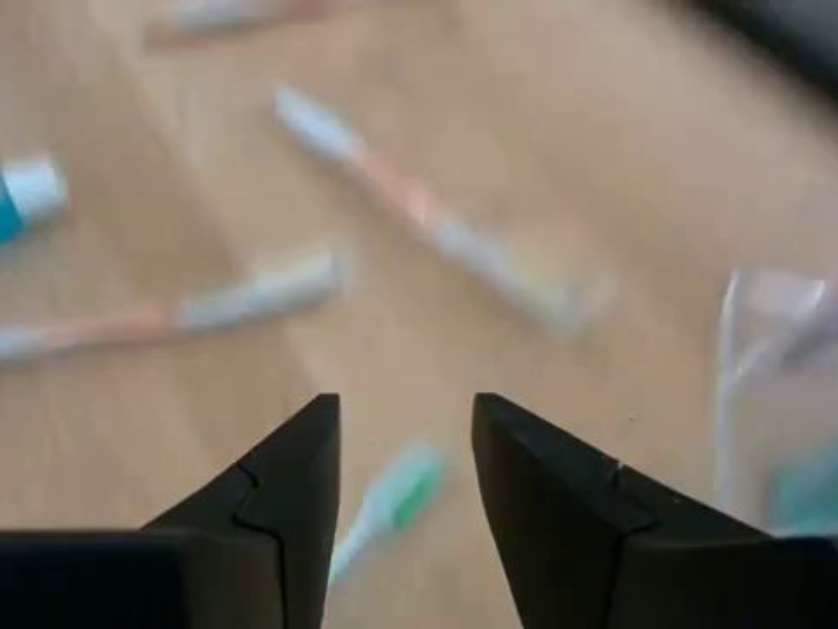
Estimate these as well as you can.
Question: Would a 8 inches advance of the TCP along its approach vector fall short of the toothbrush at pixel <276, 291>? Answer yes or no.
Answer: no

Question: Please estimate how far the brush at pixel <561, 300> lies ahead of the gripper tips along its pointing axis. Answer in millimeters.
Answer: The brush at pixel <561, 300>: 127 millimeters.

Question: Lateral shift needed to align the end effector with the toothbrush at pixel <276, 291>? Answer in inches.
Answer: Roughly 1.6 inches left for the toothbrush at pixel <276, 291>.

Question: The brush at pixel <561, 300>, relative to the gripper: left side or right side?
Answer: My answer: right.

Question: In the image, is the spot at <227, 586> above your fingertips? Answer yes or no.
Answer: No.

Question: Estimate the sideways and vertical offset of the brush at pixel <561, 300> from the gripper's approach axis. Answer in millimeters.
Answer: The in-plane displacement from the gripper axis to the brush at pixel <561, 300> amounts to 76 millimeters right and 20 millimeters down.

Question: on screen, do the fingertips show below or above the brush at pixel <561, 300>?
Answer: The fingertips appear below the brush at pixel <561, 300> in the picture.

